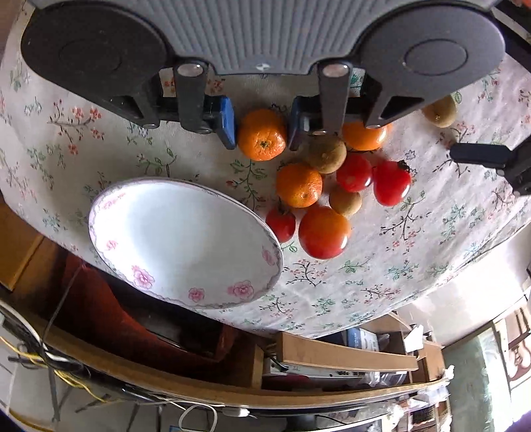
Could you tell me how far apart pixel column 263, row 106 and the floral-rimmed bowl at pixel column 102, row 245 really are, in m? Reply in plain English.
Straight-line distance, pixel column 263, row 106 to the floral-rimmed bowl at pixel column 102, row 245: 0.196 m.

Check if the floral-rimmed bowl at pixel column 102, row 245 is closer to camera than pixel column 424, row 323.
yes

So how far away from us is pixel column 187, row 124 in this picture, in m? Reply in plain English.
Relative to the camera, pixel column 187, row 124 sits at a depth of 0.091 m.

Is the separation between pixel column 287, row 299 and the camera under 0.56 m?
yes

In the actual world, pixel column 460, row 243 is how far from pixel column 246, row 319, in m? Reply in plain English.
In the real scene, pixel column 460, row 243 and pixel column 246, row 319 are separated by 0.323 m, point to point.

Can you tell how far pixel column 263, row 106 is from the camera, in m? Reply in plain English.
From the lens, pixel column 263, row 106 is about 0.153 m away.

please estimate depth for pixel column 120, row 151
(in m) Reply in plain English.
Measured from the camera, pixel column 120, row 151 is 0.171 m away.

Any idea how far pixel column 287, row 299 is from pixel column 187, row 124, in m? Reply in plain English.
distance from pixel column 287, row 299 to pixel column 187, row 124 is roughly 0.277 m

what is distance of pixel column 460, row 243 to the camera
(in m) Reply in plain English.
The depth of pixel column 460, row 243 is 0.222 m.

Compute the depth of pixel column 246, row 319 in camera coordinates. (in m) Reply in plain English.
Pixel column 246, row 319 is at a depth of 0.356 m.

